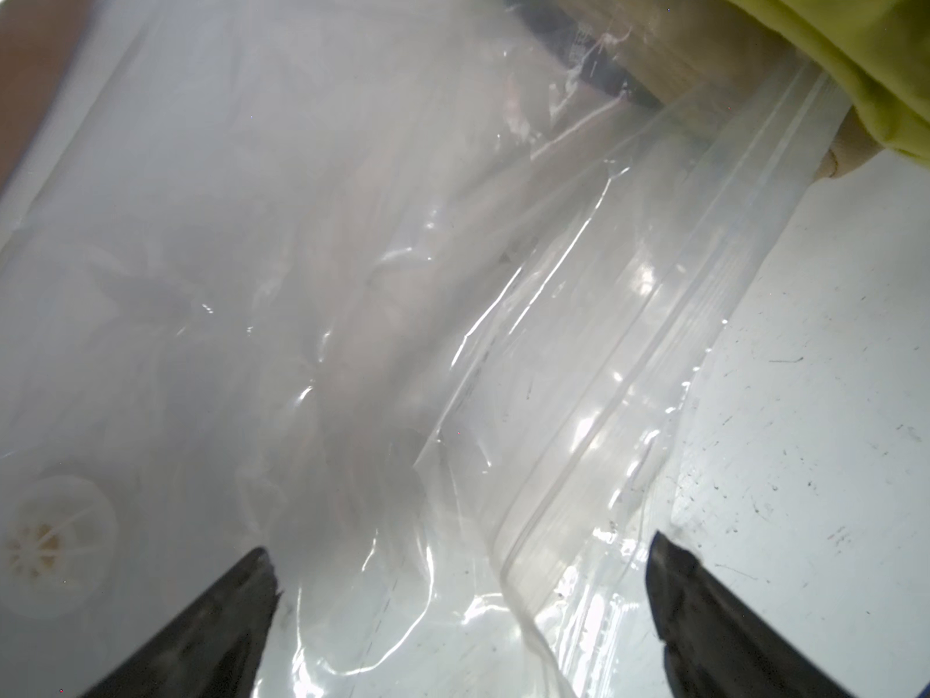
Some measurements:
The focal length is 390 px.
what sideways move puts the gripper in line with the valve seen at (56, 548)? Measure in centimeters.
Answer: left: 18.2
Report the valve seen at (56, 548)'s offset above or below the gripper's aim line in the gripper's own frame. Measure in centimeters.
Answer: down: 6.9
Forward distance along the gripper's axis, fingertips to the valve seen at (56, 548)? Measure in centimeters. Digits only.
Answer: 5.5
